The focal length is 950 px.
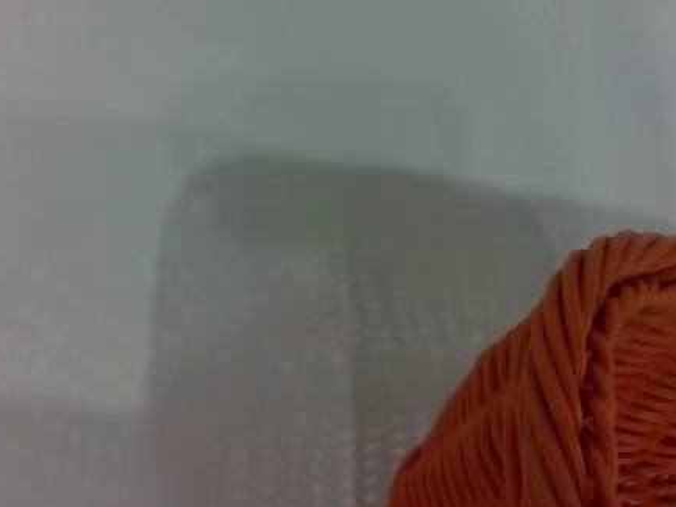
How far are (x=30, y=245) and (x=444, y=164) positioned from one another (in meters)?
0.155

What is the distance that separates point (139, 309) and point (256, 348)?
0.125 feet

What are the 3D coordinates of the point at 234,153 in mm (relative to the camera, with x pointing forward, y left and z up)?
(284, 31, 30)

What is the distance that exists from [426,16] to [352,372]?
0.135m

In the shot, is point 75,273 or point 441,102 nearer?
point 75,273

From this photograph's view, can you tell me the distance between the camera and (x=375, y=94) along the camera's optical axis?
0.323m

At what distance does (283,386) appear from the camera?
278 millimetres

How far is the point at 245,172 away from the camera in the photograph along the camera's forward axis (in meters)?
0.286

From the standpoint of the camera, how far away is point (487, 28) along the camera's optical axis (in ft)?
1.193

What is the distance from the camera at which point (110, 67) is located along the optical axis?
263mm

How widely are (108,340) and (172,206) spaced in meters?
0.044

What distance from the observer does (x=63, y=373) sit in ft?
0.777

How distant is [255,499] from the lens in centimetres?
26.4

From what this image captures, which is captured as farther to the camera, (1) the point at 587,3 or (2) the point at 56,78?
(1) the point at 587,3

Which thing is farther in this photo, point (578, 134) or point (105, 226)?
point (578, 134)

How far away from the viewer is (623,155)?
40.4 cm

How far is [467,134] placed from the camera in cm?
34.7

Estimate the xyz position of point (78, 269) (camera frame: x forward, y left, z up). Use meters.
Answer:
(0.246, 0.068, -0.004)

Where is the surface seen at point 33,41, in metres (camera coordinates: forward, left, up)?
(0.251, 0.081, 0.057)

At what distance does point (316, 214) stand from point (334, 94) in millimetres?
43

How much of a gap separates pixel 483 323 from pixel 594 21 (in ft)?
0.502
